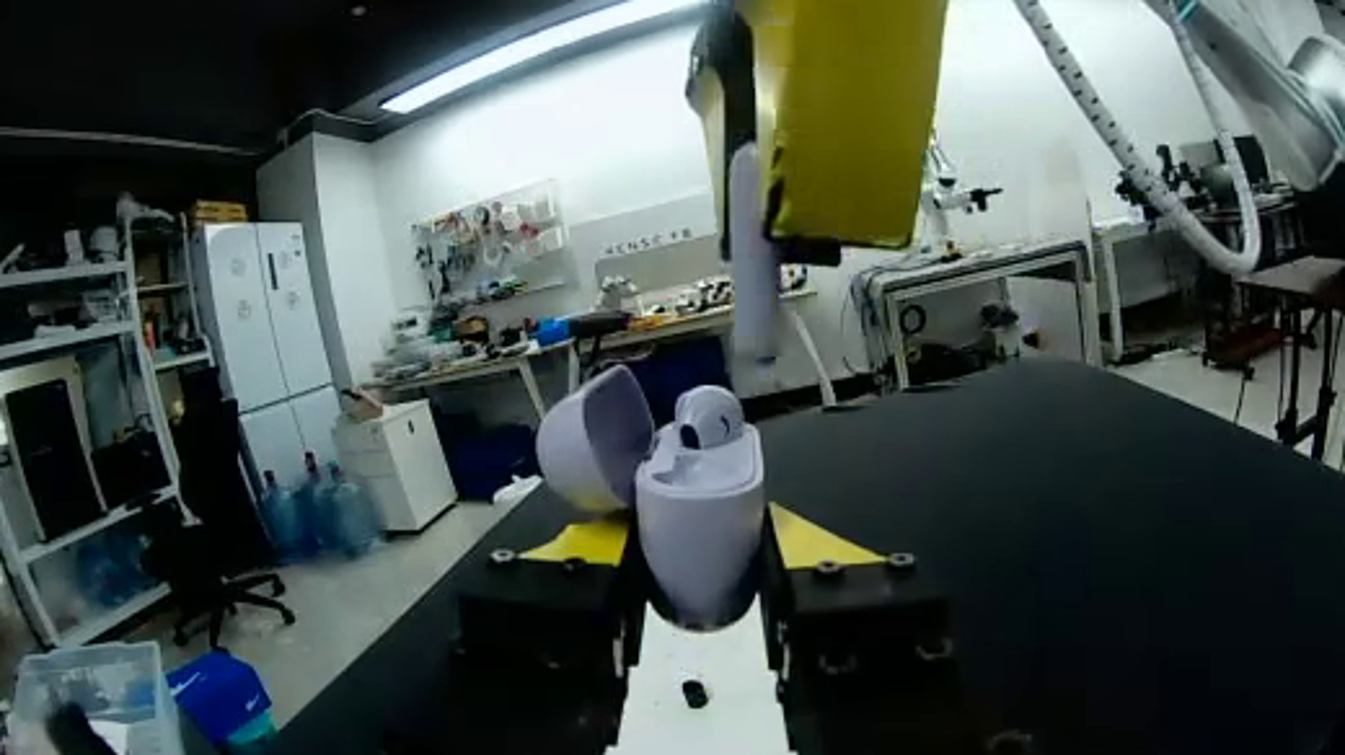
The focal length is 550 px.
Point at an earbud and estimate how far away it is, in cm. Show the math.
Position in the image: (710, 417)
Edges: (676, 417), (743, 417)
Size in pixels = 743 - 676 = 67 px
True size ~ 1.4 cm
Distance from the camera = focal length * true size / size in pixels = 550 * 1.4 / 67 = 11.5 cm
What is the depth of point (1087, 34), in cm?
260.8
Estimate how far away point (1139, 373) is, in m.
2.17
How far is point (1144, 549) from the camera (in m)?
0.22
